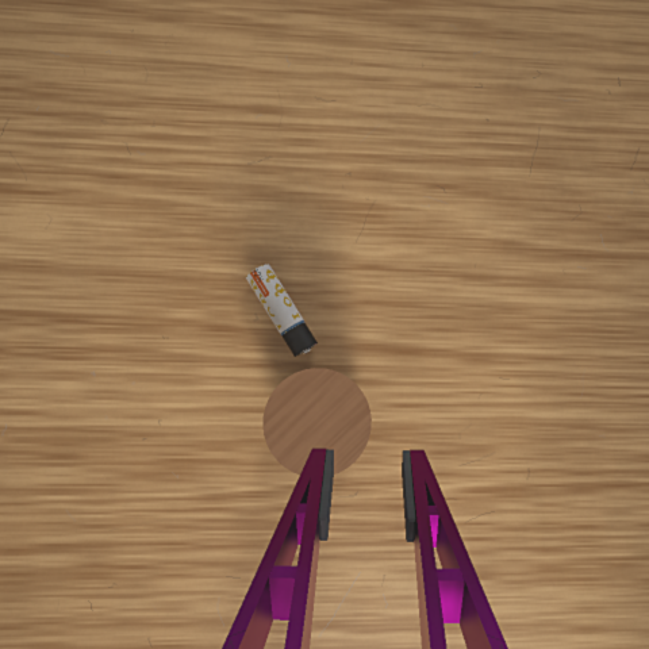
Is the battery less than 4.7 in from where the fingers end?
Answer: no
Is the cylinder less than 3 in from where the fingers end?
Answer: no
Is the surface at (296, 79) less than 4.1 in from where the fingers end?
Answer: no
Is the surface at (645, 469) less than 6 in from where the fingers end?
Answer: no
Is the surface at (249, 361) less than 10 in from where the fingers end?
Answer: yes
